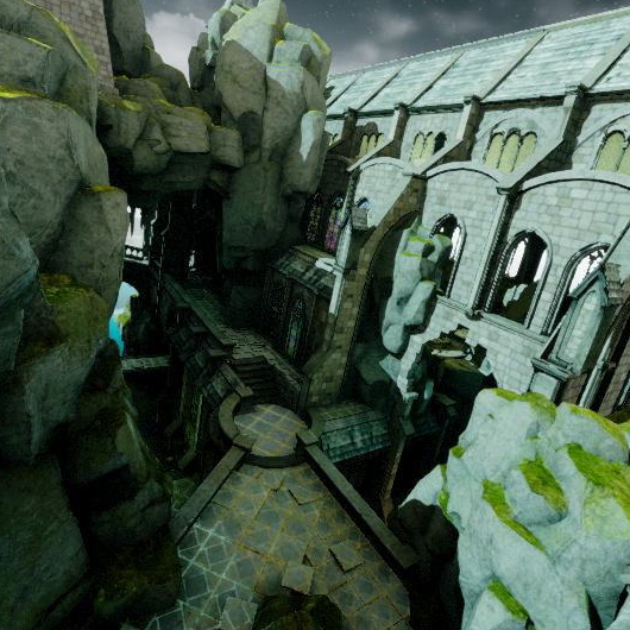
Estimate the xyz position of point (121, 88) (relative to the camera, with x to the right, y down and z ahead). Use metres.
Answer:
(-11.96, -14.05, 22.37)

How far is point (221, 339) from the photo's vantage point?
2673 centimetres

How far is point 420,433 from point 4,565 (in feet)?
73.9

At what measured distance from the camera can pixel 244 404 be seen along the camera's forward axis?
23.4 meters

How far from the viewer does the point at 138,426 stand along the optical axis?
1413 inches

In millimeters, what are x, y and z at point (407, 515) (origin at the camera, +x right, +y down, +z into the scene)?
(3863, 8367, 16753)

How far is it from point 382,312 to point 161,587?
54.4ft

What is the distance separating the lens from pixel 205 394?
2558 cm

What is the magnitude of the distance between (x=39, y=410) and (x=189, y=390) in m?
20.0

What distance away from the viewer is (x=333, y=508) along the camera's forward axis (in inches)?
708

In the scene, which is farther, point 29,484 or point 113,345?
point 113,345

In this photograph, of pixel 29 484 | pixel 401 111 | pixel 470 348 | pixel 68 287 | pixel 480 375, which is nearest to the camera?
pixel 29 484

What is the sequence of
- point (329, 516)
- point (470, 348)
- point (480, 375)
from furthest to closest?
point (470, 348) > point (480, 375) > point (329, 516)

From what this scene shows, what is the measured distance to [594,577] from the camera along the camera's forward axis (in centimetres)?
1032

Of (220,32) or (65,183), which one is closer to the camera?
(65,183)

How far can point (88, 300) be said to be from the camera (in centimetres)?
1186

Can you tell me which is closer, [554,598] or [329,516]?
[554,598]

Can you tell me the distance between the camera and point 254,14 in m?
25.5

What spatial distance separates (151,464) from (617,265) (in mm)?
17650

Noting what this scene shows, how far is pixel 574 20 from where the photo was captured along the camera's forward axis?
22.5m

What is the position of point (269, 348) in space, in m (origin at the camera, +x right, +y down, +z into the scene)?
(-3.49, 2.47, 29.00)

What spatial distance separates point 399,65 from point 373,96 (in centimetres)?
464

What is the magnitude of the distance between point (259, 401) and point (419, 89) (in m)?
25.4
